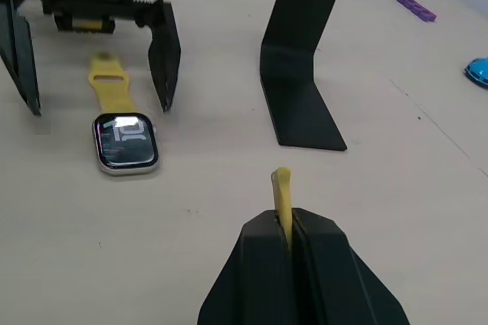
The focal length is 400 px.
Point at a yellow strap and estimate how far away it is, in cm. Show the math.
Location: (108, 78)
Opposite edges: (93, 87), (129, 80)
Span in the image = √((129 - 93)² + (87 - 80)²) = 37 px
Physical span ≈ 2.5 cm
Depth = focal length × physical span / span in the image = 400 × 2.5 / 37 = 27.0 cm
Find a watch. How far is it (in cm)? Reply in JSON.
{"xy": [124, 132], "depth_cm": 22.9}
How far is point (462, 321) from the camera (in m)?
0.211
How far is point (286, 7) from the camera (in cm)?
32.1
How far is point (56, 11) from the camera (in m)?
0.247
